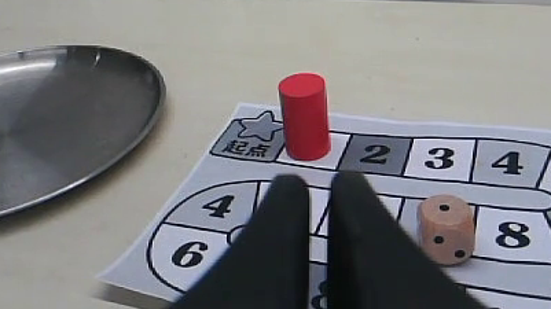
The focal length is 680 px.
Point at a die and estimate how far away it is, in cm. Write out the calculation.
Location: (448, 228)
Opposite edges: (417, 230), (474, 230)
Size in pixels = 474 − 417 = 57 px
Actual size ≈ 3.3 cm
Distance from the camera = focal length × actual size ÷ size in pixels = 680 × 3.3 ÷ 57 = 39.4 cm
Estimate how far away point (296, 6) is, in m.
0.749
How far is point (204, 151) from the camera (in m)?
0.513
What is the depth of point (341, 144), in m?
0.502
